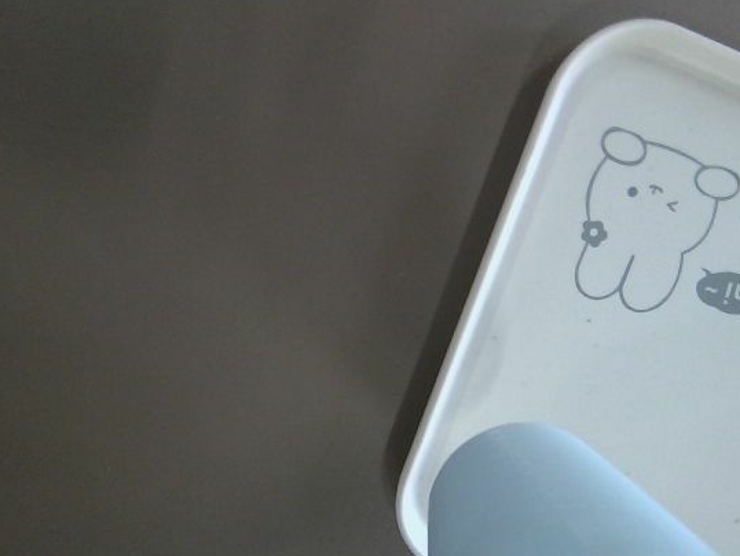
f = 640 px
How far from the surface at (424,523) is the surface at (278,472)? About 62mm.
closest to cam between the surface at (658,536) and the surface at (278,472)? The surface at (658,536).
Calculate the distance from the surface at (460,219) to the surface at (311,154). About 59mm.
